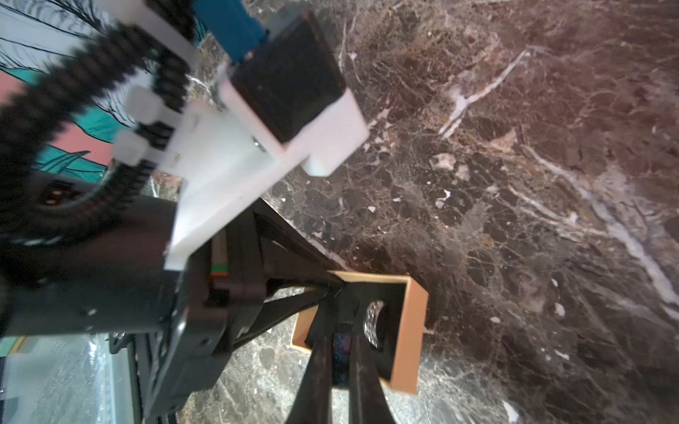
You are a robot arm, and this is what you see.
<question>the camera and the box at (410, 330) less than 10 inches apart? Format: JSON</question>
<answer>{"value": true}</answer>
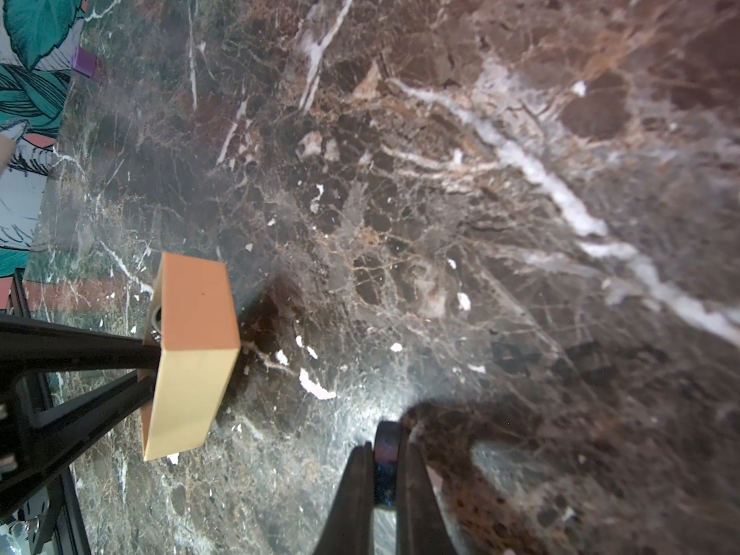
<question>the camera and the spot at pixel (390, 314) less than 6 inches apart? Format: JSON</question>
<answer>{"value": true}</answer>
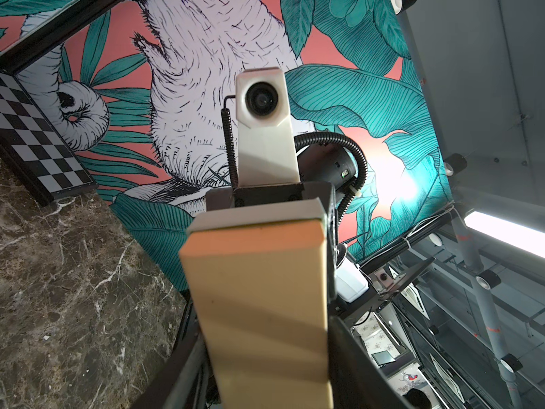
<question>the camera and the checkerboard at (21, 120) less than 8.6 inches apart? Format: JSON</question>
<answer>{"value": false}</answer>
